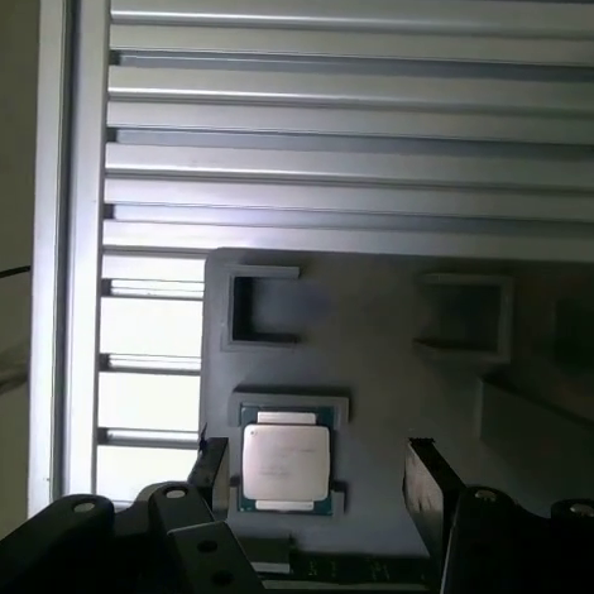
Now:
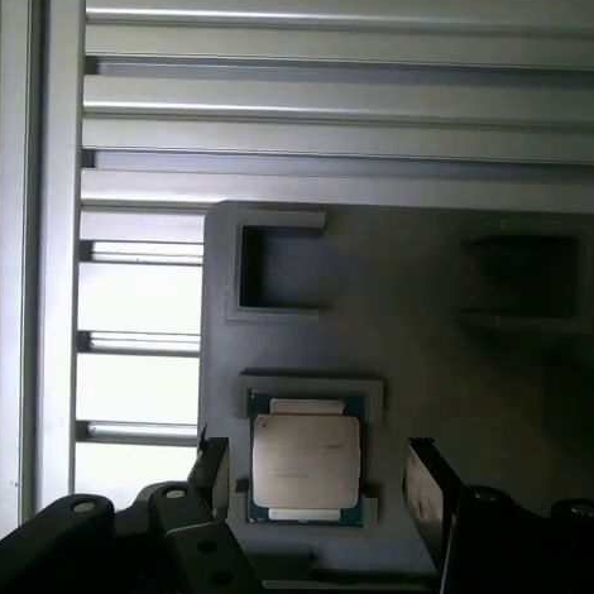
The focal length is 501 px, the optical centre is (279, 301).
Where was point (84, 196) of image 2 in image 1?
[105, 242]
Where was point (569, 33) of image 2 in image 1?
[504, 112]
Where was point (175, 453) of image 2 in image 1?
[178, 454]
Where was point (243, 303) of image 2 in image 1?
[234, 336]
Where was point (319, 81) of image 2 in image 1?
[299, 149]
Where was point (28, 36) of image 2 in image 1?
[60, 111]
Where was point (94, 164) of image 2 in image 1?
[113, 216]
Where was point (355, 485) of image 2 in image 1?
[326, 482]
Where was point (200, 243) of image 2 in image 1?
[201, 282]
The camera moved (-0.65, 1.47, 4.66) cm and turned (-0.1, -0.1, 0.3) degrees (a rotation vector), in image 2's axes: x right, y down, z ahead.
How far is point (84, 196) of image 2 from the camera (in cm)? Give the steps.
Match in image 1: (105, 242)
Lens distortion: small
Without the rotation = (105, 242) rotated by (0.1, 0.1, -0.3) degrees = (106, 242)
Parallax in y = 242 - 196 = 46 px
Pixels from centre = 242 - 301 = -59 px
Depth = (focal length × move down - pixels from centre × move ahead) / parallax = (501 × 1.47 - (-59) × 4.66) / 46 = (736.47 - (-274.94)) / 46 = 1011.41 / 46 = 22.0 cm
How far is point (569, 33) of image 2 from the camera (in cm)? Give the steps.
Match in image 1: (504, 112)
Lens distortion: small
Without the rotation = (504, 112) rotated by (0.1, 0.1, -0.3) degrees = (504, 110)
Parallax in y = 110 - 33 = 77 px
Pixels from centre = 110 - 301 = -191 px
Depth = (focal length × move down - pixels from centre × move ahead) / parallax = (501 × 1.47 - (-191) × 4.66) / 77 = (736.47 - (-890.06)) / 77 = 1626.53 / 77 = 21.1 cm
